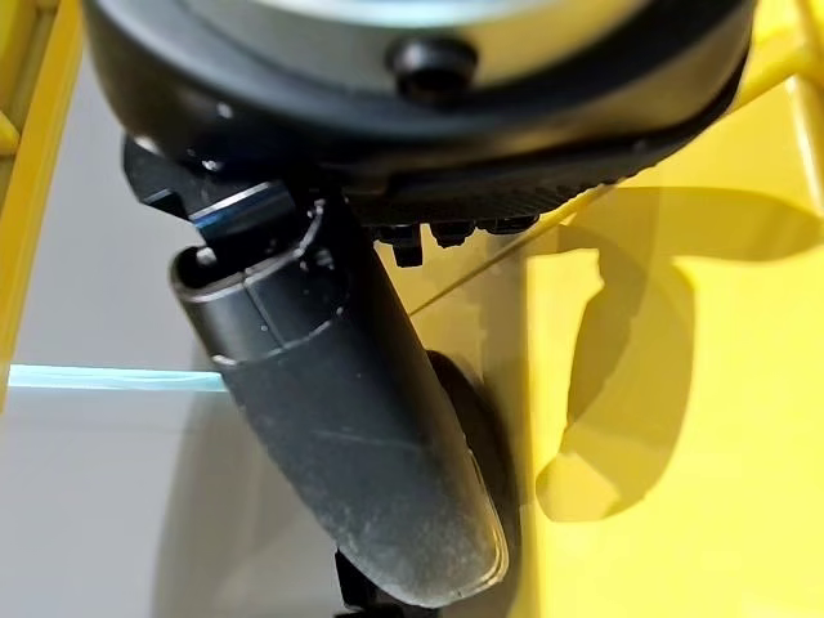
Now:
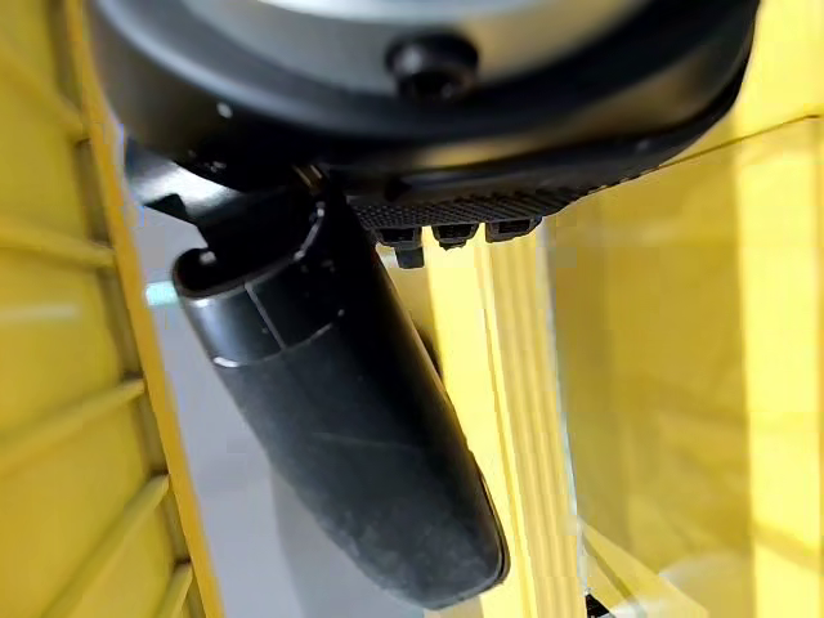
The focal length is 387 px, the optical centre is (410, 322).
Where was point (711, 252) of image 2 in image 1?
out of view
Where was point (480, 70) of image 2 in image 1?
on the gripper
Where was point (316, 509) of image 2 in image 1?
on the gripper
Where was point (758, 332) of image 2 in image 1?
out of view
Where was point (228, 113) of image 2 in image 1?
on the gripper
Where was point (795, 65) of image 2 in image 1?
out of view
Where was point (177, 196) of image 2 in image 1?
on the gripper
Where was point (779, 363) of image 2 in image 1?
out of view
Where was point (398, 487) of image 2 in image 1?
on the gripper
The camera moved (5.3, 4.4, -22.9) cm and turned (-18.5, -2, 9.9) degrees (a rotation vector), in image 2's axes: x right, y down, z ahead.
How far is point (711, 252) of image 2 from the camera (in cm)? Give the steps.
Same point in image 1: out of view, so can't triangulate
Depth by eye ≈ 50.3 cm
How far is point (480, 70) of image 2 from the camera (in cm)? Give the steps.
Same point in image 1: it moves with the camera, so can't triangulate
Depth by eye ≈ 4.2 cm
